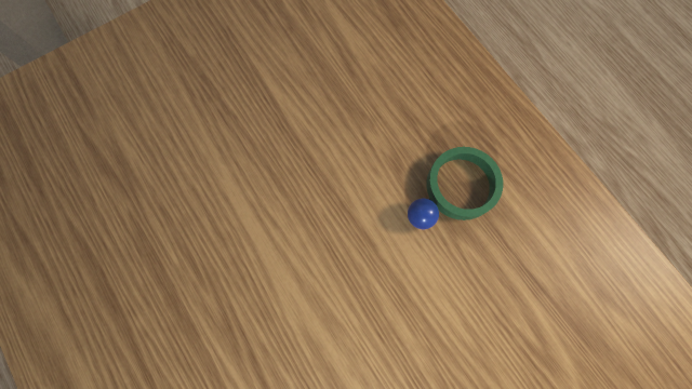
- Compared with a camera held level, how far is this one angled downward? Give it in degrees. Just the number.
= 75
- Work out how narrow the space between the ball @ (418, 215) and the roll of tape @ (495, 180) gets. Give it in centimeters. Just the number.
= 0.5
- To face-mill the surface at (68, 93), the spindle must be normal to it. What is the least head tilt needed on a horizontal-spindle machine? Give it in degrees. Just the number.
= 90
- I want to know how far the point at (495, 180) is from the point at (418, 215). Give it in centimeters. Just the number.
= 11.6
